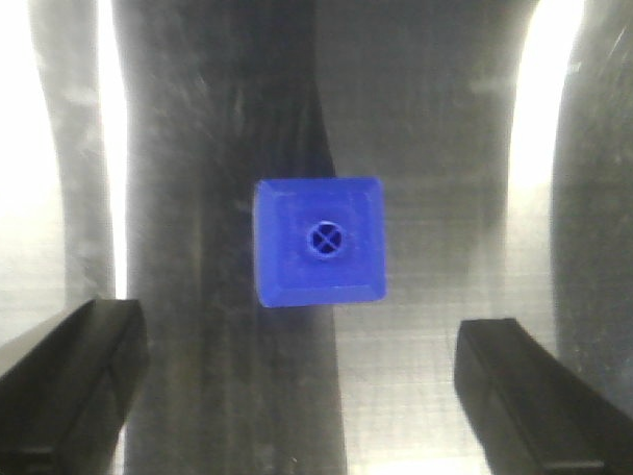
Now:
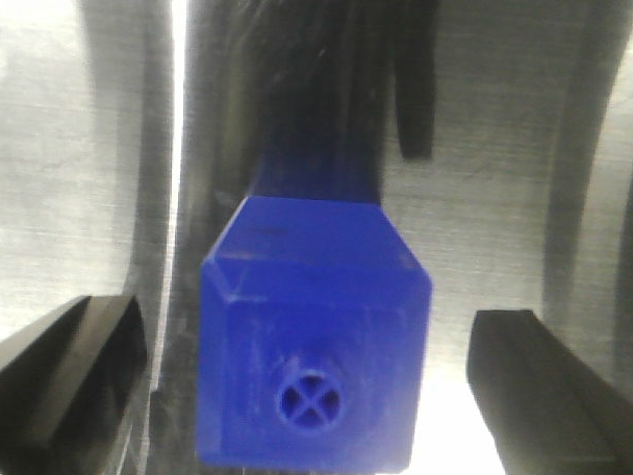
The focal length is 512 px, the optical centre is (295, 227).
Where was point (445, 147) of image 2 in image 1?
[374, 162]
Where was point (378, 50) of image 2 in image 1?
[328, 113]
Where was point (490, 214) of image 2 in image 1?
[408, 198]
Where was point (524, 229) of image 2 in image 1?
[429, 206]
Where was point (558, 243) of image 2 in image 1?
[450, 212]
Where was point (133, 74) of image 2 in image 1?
[189, 136]
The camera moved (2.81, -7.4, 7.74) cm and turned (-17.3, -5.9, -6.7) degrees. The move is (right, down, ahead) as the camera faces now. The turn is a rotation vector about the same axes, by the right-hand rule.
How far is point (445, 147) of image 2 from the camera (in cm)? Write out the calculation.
Match in image 1: (374, 162)
Lens distortion: small
Corrected for the turn = (374, 162) rotated by (17.3, 5.9, 6.7) degrees = (457, 4)
Parallax in y = 4 - 147 = -143 px
Pixels from centre = 4 - 227 = -223 px
Depth = (focal length * move down - pixels from centre * move ahead) / parallax = (512 * (-7.4) - (-223) * 7.74) / (-143) = (-3788.8 - (-1726.02)) / (-143) = -2062.78 / (-143) = 14.4 cm
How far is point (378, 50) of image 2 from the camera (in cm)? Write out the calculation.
Match in image 1: (328, 113)
Lens distortion: small
Corrected for the turn = (328, 113) rotated by (17.3, 5.9, 6.7) degrees = (414, -61)
Parallax in y = -61 - 50 = -111 px
Pixels from centre = -61 - 227 = -288 px
Depth = (focal length * move down - pixels from centre * move ahead) / parallax = (512 * (-7.4) - (-288) * 7.74) / (-111) = (-3788.8 - (-2229.12)) / (-111) = -1559.68 / (-111) = 14.1 cm
